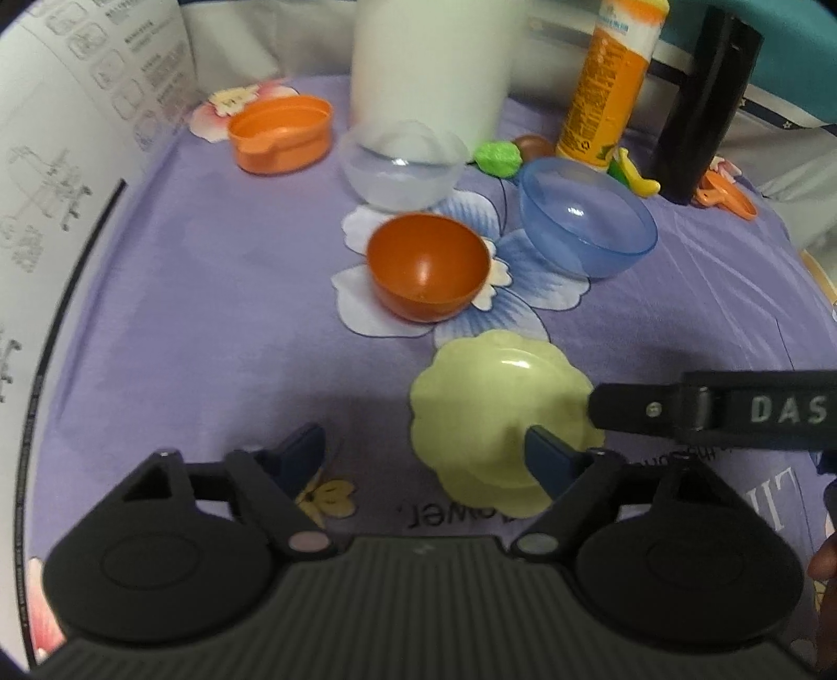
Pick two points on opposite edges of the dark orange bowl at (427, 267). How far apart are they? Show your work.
Physical size ≈ 6.4 cm
Edges: (364, 256), (486, 280)
Size in the image = sqrt((486 - 364)^2 + (280 - 256)^2) = 124 px
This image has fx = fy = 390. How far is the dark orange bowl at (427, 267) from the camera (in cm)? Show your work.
Depth = focal length * physical size / size in the image = 390 * 6.4 / 124 = 20.1 cm
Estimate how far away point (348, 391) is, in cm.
18.7
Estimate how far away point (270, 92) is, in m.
0.347
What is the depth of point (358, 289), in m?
0.223
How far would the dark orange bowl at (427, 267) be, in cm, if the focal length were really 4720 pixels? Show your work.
Depth = focal length * physical size / size in the image = 4720 * 6.4 / 124 = 243.6 cm
